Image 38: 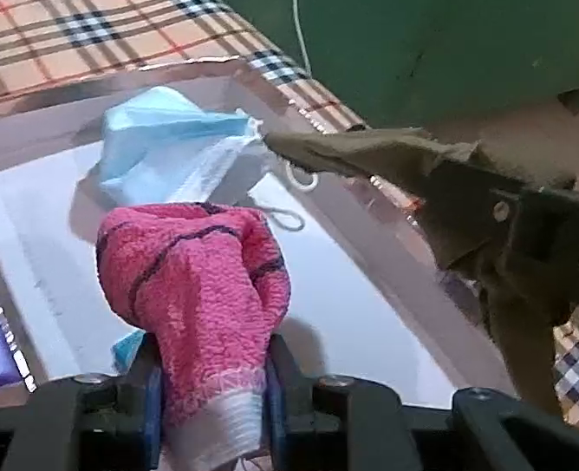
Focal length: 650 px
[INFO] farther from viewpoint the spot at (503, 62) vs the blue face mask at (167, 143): spot at (503, 62)
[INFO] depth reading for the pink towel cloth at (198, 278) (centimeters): 13.7
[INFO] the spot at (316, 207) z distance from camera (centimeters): 36.5
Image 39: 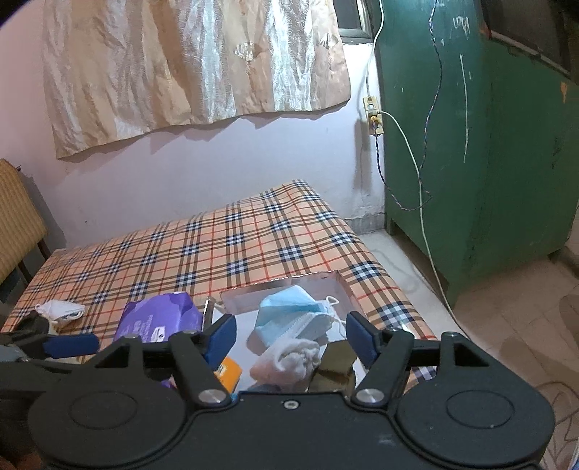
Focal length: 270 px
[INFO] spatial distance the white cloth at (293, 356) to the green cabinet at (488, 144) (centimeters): 68.5
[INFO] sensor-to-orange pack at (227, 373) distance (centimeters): 26.1
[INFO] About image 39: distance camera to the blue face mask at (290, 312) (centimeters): 31.3
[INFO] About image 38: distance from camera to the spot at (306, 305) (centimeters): 32.2
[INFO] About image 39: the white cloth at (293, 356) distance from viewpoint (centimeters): 23.0
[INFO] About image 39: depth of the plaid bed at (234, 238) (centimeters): 55.3
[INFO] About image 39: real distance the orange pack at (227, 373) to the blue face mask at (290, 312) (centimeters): 10.2
